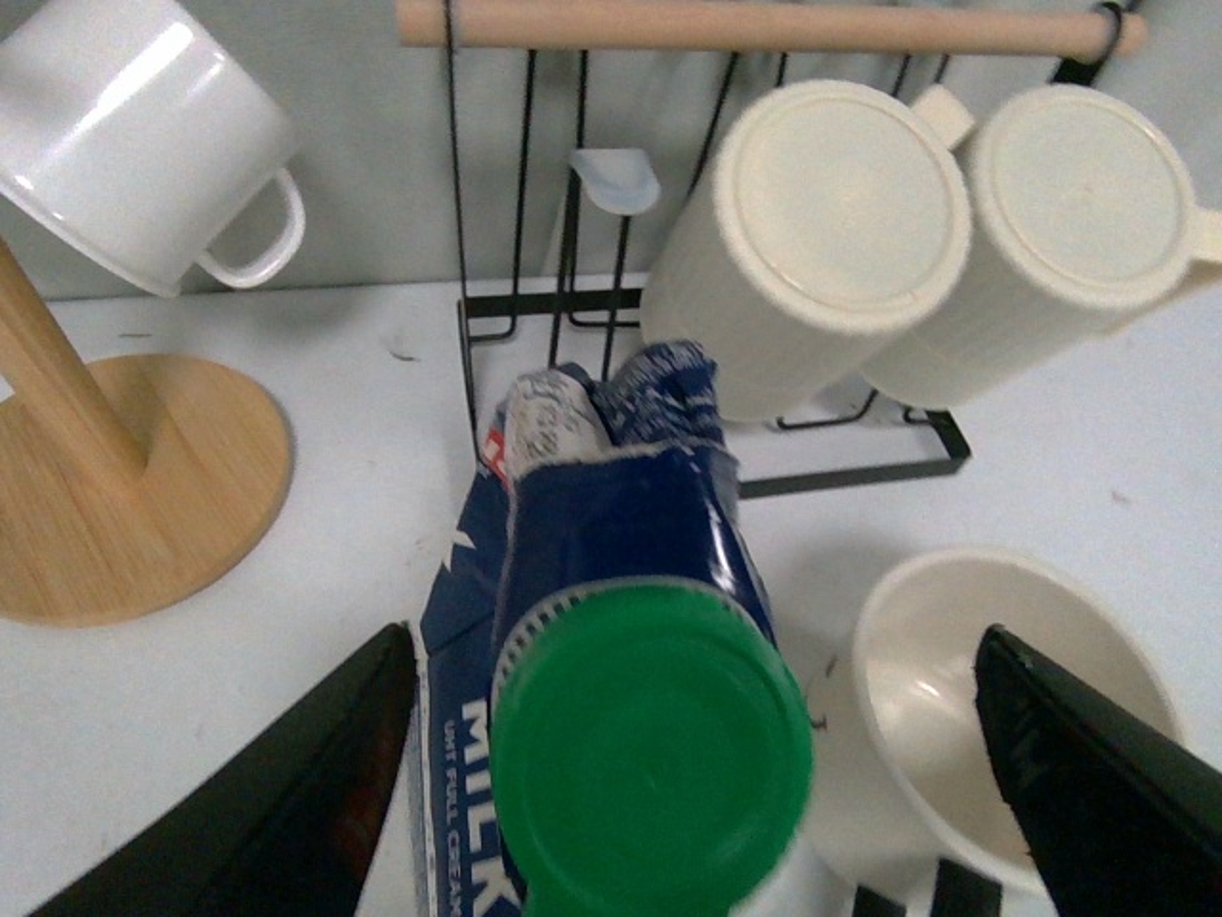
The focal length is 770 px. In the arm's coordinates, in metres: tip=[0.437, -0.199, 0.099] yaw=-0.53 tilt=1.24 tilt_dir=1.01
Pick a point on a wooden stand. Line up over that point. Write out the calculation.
Wooden stand: at (115, 480)
Where the gripper would land: (677, 630)
Offset right in the picture ~ -0.175 m
Offset up in the picture ~ 0.127 m
Picture right, in the arm's axes = (cos(yaw), sin(yaw)) = (cos(-0.53), sin(-0.53)) = (0.863, -0.506)
Picture up, in the arm's axes = (-sin(yaw), cos(yaw)) = (0.506, 0.863)
Move = offset right * picture right + offset up * picture up = -0.175 * (0.863, -0.506) + 0.127 * (0.506, 0.863) = (-0.087, 0.198) m
Goal = tip + move = (0.437, -0.199) + (-0.087, 0.198) = (0.350, -0.001) m
Length of the move = sqrt((-0.087)**2 + 0.198**2) = 0.216 m
Lined up before moving (within 0.02 m)? 0.216 >= 0.02, so no
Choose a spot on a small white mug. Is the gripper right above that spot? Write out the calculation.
Small white mug: at (144, 144)
Where the gripper would land: (677, 630)
Offset right in the picture ~ -0.130 m
Offset up in the picture ~ 0.139 m
Picture right, in the arm's axes = (cos(yaw), sin(yaw)) = (cos(-0.53), sin(-0.53)) = (0.863, -0.506)
Picture up, in the arm's axes = (-sin(yaw), cos(yaw)) = (0.506, 0.863)
Move = offset right * picture right + offset up * picture up = -0.130 * (0.863, -0.506) + 0.139 * (0.506, 0.863) = (-0.042, 0.186) m
Goal = tip + move = (0.437, -0.199) + (-0.042, 0.186) = (0.395, -0.013) m
Length of the move = sqrt((-0.042)**2 + 0.186**2) = 0.191 m
Lined up (within 0.02 m)? 0.191 >= 0.02, so no
